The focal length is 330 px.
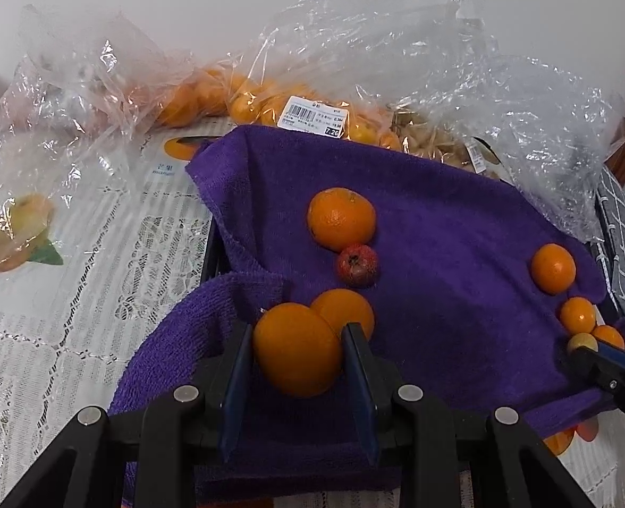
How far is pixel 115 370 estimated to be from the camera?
0.122 metres

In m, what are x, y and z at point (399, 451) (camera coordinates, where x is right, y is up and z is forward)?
(0.022, -0.049, 0.068)

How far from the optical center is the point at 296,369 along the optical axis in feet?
0.354

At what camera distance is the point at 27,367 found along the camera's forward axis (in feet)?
0.341

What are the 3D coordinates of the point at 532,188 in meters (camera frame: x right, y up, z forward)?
(0.224, 0.065, 0.273)

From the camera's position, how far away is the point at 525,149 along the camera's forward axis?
0.950 feet

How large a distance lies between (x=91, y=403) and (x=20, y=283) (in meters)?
0.087

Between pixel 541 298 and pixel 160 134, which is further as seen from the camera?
pixel 160 134

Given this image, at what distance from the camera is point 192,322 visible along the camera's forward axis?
0.110 m

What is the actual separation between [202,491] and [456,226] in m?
0.255

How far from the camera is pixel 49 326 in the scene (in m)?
0.122

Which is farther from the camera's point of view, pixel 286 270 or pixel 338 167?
pixel 338 167

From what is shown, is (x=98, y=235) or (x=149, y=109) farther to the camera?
(x=149, y=109)

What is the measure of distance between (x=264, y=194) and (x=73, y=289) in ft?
0.439

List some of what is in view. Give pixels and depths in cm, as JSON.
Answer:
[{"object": "purple towel", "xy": [435, 305], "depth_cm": 19.0}, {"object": "small red fruit", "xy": [356, 266], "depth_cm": 17.5}, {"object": "orange", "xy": [340, 218], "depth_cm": 18.2}]

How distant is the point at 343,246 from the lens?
7.36 inches

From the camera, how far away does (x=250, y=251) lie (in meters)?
0.167

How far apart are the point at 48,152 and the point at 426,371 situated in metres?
0.273
